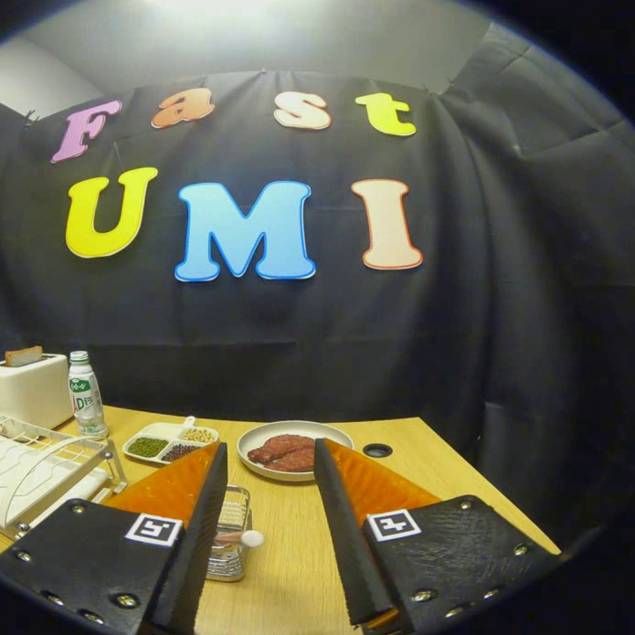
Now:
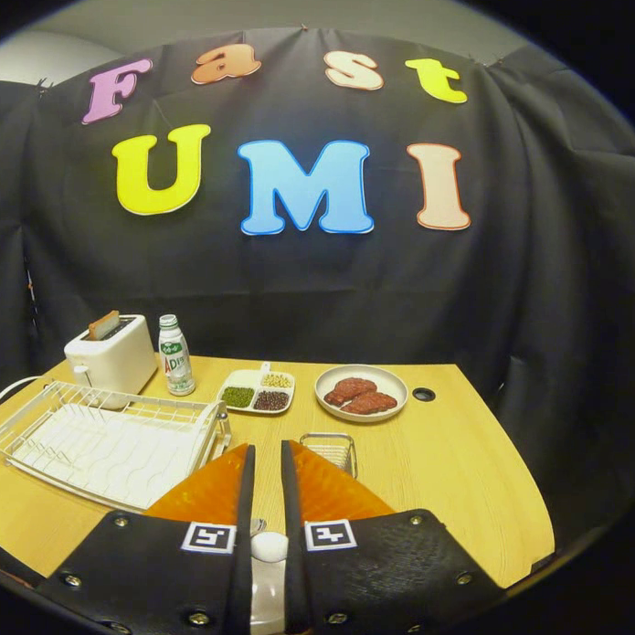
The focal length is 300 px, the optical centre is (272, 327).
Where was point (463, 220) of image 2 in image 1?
[414, 258]
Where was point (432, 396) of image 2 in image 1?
[389, 451]
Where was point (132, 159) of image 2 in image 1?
[84, 200]
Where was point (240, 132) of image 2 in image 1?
[185, 174]
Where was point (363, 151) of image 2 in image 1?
[304, 191]
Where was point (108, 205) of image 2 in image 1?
[56, 245]
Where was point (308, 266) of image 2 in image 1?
[244, 315]
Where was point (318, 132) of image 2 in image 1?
[260, 173]
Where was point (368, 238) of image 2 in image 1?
[310, 283]
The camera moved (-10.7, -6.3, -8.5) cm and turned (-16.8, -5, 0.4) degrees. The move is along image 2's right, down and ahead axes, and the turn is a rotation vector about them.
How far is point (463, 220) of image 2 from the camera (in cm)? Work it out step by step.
In image 1: (414, 258)
Lens distortion: too large to triangulate
Depth by eye ≈ 68.7 cm
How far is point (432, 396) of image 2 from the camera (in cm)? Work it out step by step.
In image 1: (389, 451)
Lens distortion: too large to triangulate
Depth by eye ≈ 61.6 cm
